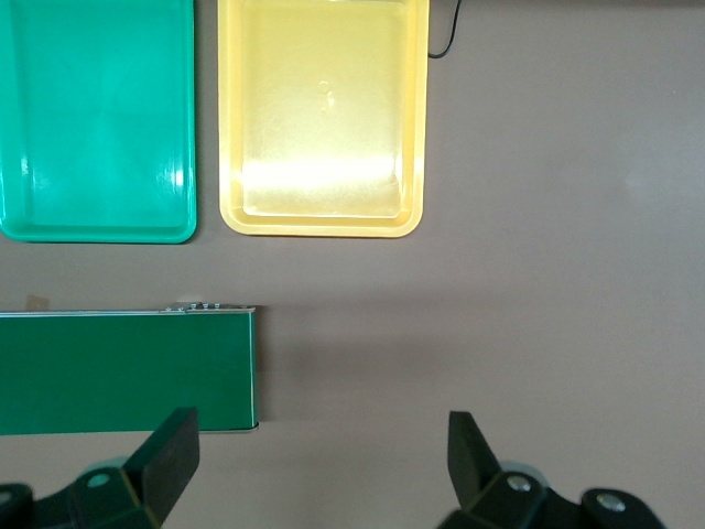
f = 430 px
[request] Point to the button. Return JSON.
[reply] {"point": null}
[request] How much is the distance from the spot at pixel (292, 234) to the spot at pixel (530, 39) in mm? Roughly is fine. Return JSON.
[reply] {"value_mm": 417}
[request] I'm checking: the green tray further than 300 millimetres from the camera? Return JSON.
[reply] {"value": true}
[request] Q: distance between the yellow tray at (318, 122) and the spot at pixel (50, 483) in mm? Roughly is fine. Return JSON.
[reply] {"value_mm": 631}
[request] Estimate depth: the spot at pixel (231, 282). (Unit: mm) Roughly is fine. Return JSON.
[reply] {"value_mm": 586}
